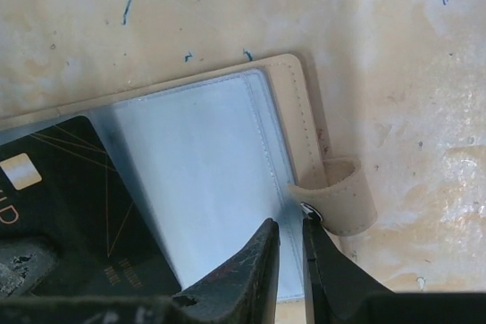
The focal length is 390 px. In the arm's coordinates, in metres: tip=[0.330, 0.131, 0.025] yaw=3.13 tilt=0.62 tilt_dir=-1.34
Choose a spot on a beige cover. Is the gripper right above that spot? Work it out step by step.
Beige cover: at (331, 190)
Going straight down, the gripper lands at: (295, 218)
Gap right in the image ~ 0.015 m
Gap up in the image ~ 0.015 m
Image right, in the arm's axes = (cos(yaw), sin(yaw)) = (cos(3.13), sin(3.13)) = (-1.000, 0.012)
Image up, in the arm's axes = (-sin(yaw), cos(yaw)) = (-0.012, -1.000)
Move = gap right * image right + gap up * image up = 0.015 * (-1.000, 0.012) + 0.015 * (-0.012, -1.000) = (-0.015, -0.015) m
Target = tip + move = (0.330, 0.131) + (-0.015, -0.015) = (0.315, 0.116) m
Length of the move = sqrt((-0.015)**2 + (-0.015)**2) = 0.021 m
Lined up (within 0.02 m)? 0.021 >= 0.02, so no
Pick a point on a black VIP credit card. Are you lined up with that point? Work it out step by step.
Black VIP credit card: at (40, 187)
Going straight down, the gripper lands at: (295, 218)
Gap right in the image ~ -0.088 m
Gap up in the image ~ 0.017 m
Image right, in the arm's axes = (cos(yaw), sin(yaw)) = (cos(3.13), sin(3.13)) = (-1.000, 0.012)
Image up, in the arm's axes = (-sin(yaw), cos(yaw)) = (-0.012, -1.000)
Move = gap right * image right + gap up * image up = -0.088 * (-1.000, 0.012) + 0.017 * (-0.012, -1.000) = (0.088, -0.018) m
Target = tip + move = (0.330, 0.131) + (0.088, -0.018) = (0.418, 0.113) m
Length of the move = sqrt(0.088**2 + (-0.018)**2) = 0.090 m
Lined up (within 0.02 m)? 0.090 >= 0.02, so no
